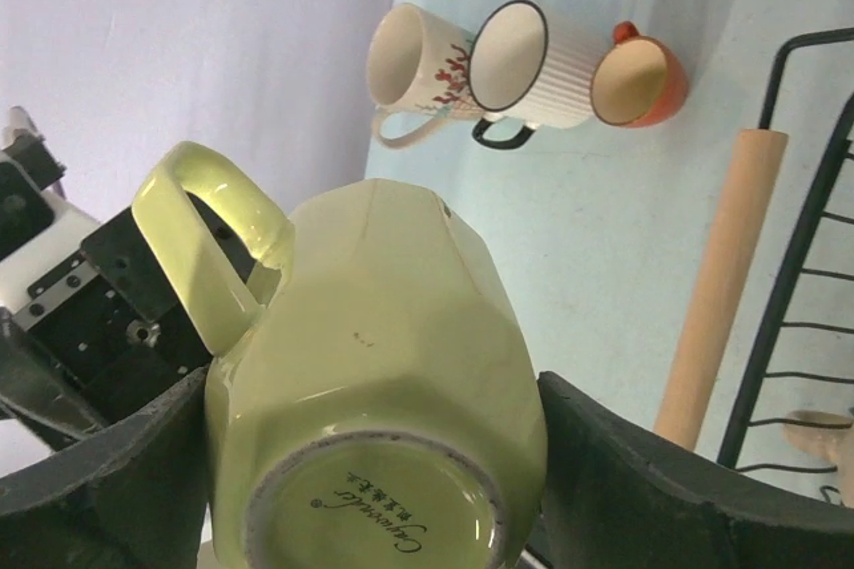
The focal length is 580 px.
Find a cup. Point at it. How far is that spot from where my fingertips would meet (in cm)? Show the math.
Where the fingertips would meet: at (379, 376), depth ≈ 14.9 cm
Cup: at (421, 45), depth ≈ 53.3 cm
Ahead = object depth - fingertip depth = 53.3 - 14.9 = 38.4 cm
Right of the fingertips ≈ 3.5 cm
Down from the fingertips ≈ -26.5 cm
Total distance = √(ahead² + right² + down²) = √(38.4² + 3.5² + (-26.5)²) = 46.8 cm
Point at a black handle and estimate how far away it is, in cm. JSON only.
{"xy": [511, 144], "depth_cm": 53.7}
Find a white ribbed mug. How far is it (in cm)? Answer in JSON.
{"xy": [535, 57], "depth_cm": 46.8}
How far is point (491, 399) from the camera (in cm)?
10.2
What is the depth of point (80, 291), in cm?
26.1
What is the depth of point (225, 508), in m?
0.102
